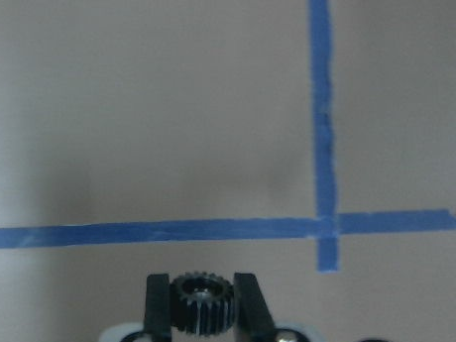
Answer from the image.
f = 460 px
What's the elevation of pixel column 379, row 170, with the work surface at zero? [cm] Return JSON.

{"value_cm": 0.0}

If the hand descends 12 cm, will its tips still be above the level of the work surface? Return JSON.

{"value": false}

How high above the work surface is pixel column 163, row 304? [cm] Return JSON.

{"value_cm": 8.3}

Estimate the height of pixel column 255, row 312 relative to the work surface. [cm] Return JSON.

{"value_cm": 8.6}

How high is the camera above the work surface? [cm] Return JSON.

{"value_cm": 20.6}

